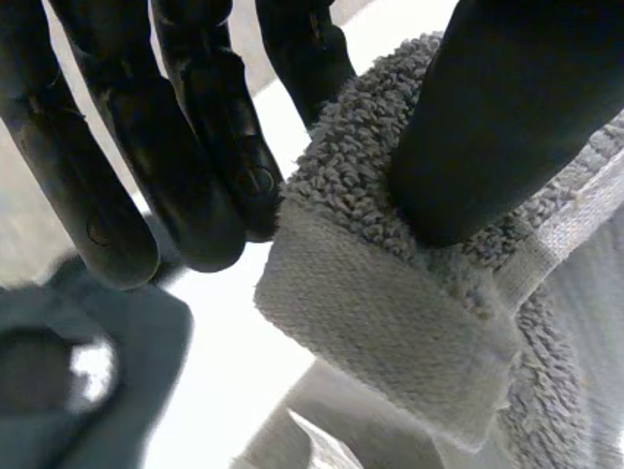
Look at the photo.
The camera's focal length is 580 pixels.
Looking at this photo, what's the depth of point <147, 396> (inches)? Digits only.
14.9
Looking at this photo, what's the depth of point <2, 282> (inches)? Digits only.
27.0
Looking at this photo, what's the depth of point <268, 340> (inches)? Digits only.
14.8
